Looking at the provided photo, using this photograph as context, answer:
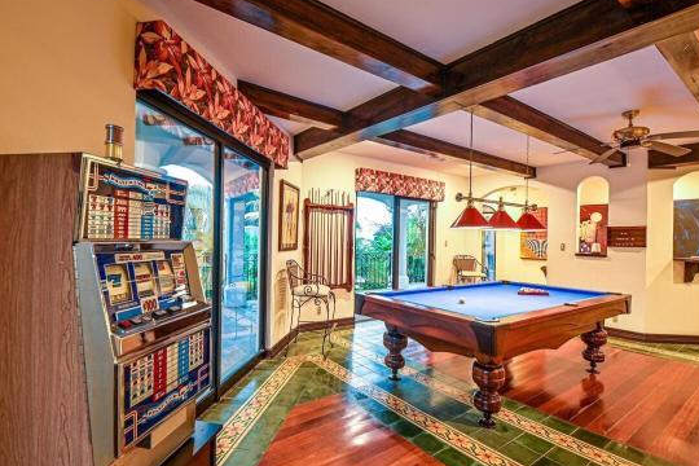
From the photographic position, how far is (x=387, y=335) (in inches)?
135

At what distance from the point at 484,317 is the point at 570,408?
127 cm

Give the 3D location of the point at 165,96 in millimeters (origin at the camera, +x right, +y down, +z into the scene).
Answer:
(-1107, -816, 2112)

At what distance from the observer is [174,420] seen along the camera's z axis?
1224 millimetres

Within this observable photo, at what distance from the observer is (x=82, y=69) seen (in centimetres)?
150

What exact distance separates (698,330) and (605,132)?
3.20 m

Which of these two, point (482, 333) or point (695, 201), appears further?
point (695, 201)

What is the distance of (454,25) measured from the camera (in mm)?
2180

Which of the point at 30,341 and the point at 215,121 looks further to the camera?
the point at 215,121

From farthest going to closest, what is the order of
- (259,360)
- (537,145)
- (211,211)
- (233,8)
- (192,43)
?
1. (537,145)
2. (259,360)
3. (211,211)
4. (192,43)
5. (233,8)

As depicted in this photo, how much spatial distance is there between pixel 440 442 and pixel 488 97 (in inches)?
96.6

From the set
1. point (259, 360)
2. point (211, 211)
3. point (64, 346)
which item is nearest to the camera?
point (64, 346)

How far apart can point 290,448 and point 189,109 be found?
2.22m

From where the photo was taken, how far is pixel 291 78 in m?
2.88

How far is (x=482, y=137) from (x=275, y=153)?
2.68m

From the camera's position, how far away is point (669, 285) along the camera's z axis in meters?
5.12

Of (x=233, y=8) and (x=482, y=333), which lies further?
(x=482, y=333)

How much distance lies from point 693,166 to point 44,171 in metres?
6.67

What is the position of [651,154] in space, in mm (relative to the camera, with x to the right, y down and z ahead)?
(4114, -1063, 5052)

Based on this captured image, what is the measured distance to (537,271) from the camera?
8.05 m

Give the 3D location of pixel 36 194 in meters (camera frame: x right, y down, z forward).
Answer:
(-0.93, -0.11, 1.03)

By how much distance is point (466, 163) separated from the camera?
553cm

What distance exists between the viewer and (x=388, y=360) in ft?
11.2
